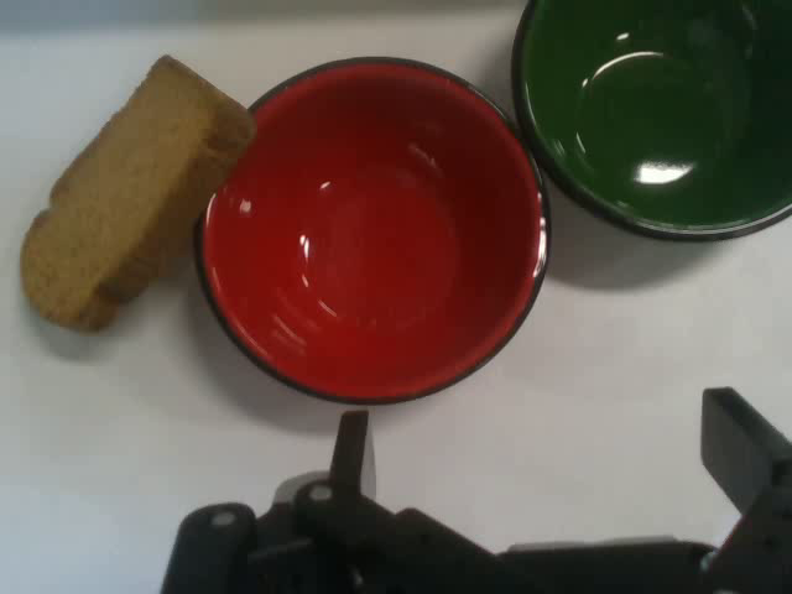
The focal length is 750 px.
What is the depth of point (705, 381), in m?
0.373
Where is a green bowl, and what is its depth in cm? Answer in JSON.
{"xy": [656, 111], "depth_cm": 38.5}
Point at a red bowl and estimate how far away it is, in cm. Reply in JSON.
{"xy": [371, 229], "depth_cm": 37.8}
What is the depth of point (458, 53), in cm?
39.9
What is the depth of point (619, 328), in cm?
37.7
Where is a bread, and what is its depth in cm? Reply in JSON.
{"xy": [123, 210], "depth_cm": 33.7}
